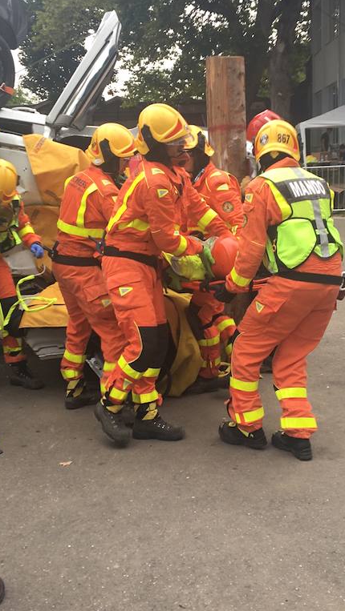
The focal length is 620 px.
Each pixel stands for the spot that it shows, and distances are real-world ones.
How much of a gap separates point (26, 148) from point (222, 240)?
2.47 meters

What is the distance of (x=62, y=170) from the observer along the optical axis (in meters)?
5.54

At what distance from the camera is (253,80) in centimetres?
2391

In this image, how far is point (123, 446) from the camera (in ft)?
13.0

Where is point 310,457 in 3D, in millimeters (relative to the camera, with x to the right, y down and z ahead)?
(814, 896, 3620)

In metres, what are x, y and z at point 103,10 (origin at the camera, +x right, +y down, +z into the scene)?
(-2.43, -10.50, 21.65)

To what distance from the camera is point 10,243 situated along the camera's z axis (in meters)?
5.07

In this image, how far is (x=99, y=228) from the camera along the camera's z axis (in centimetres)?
444

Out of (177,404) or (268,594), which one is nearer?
(268,594)

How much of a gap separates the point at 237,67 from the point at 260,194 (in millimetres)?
2077

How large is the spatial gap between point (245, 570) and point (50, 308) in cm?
297

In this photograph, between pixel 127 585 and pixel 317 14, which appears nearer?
pixel 127 585

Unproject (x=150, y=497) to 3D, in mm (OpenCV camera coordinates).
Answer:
(-117, 1022, 3292)

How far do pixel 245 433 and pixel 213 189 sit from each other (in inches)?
81.1

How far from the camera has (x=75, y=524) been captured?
10.1 feet

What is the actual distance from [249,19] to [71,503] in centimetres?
2221

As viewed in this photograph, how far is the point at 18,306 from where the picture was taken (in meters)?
5.13

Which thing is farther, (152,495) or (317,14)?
(317,14)

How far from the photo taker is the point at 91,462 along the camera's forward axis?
3.76 m

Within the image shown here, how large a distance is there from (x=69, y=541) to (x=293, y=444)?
1446 millimetres

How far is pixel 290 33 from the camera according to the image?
1913 cm

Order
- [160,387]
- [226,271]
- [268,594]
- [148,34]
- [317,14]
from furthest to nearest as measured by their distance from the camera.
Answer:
1. [317,14]
2. [148,34]
3. [160,387]
4. [226,271]
5. [268,594]

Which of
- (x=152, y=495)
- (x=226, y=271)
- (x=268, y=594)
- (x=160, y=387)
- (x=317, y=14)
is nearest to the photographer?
(x=268, y=594)
